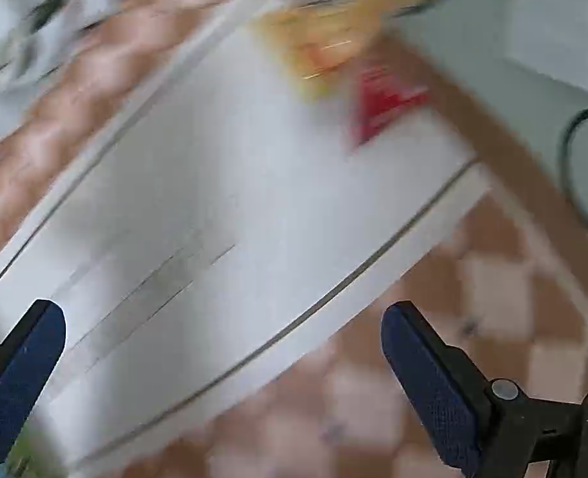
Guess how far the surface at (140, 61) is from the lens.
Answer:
Roughly 0.336 m.
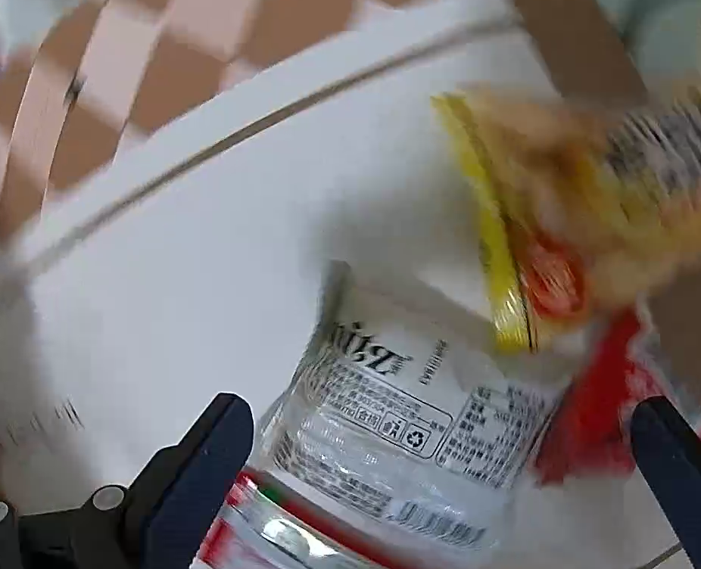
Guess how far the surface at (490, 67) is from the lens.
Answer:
Roughly 0.166 m.
